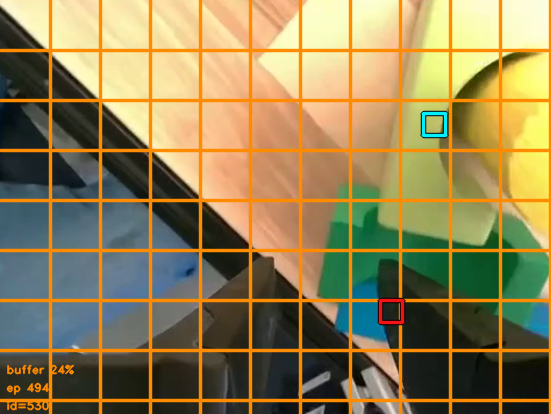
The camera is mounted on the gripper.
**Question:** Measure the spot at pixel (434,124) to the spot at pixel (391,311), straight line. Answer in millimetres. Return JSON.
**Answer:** {"estimate_mm": 45}

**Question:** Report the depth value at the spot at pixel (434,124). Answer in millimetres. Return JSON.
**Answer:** {"estimate_mm": 87}

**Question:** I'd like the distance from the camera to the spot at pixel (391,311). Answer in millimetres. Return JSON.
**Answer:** {"estimate_mm": 91}

